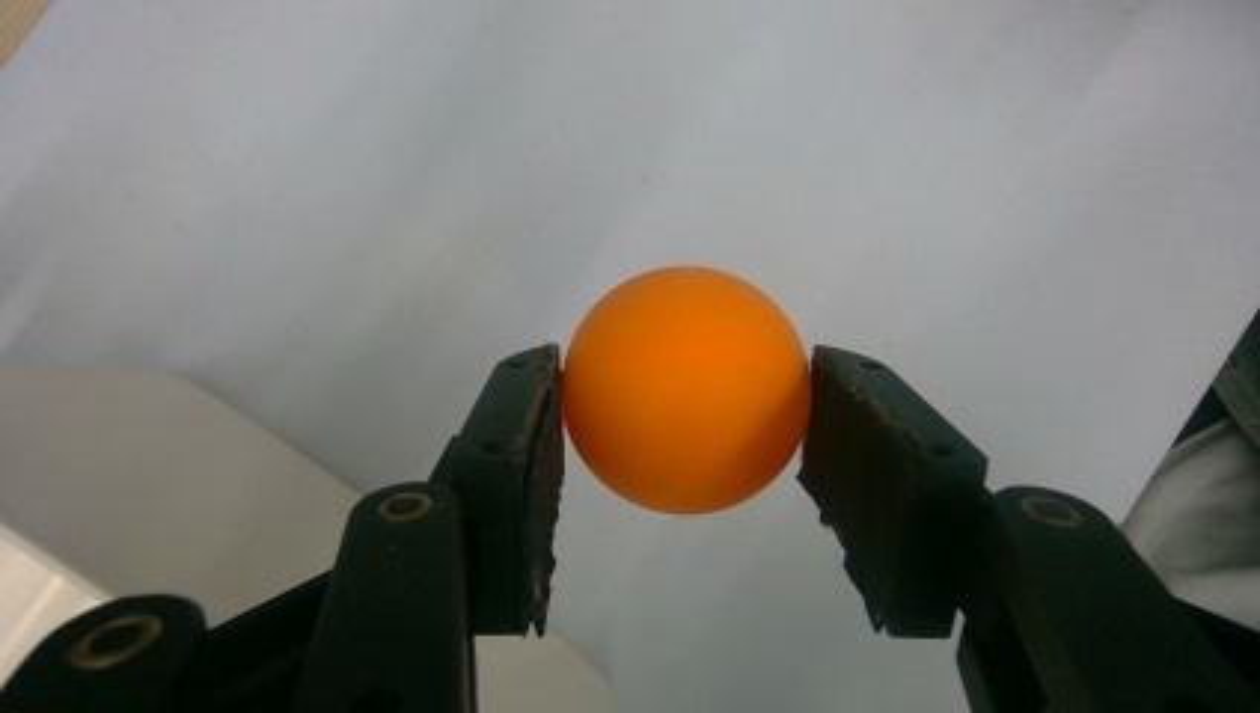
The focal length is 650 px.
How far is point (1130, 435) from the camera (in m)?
0.282
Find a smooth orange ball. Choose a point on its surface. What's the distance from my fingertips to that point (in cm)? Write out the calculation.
Where the fingertips would meet: pixel (685, 399), depth ≈ 11.4 cm
Smooth orange ball: pixel (684, 363), depth ≈ 8.2 cm
Forward = object depth − fingertip depth = 8.2 − 11.4 = -3.2 cm
Right of the fingertips ≈ -0.3 cm
Down from the fingertips ≈ -0.7 cm
Total distance = √(forward² + right² + down²) = √((-3.2)² + (-0.3)² + (-0.7)²) = 3.3 cm
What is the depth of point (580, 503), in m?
0.278
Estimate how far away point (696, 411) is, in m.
0.081
